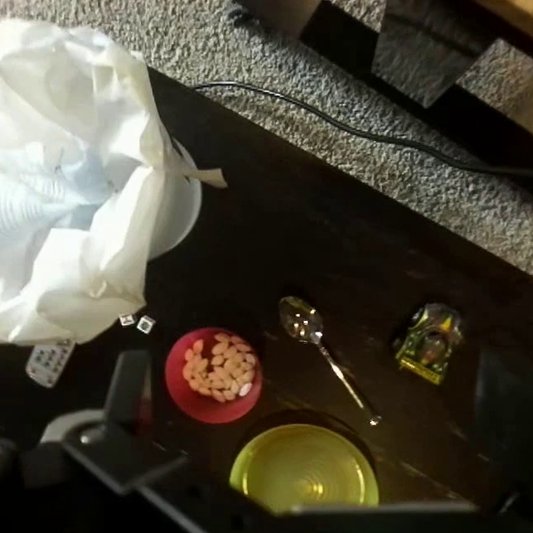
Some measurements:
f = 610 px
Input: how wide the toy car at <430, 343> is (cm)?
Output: 5.7 centimetres
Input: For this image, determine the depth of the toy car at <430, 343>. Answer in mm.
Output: It's 706 millimetres away.
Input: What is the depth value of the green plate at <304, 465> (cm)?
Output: 78.4 centimetres from the camera.
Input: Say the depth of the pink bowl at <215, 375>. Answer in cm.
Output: Somewhere near 79.4 centimetres.
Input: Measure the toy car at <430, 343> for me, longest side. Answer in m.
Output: Roughly 0.086 metres.
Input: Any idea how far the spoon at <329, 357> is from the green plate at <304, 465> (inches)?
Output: It comes to 5.8 inches.
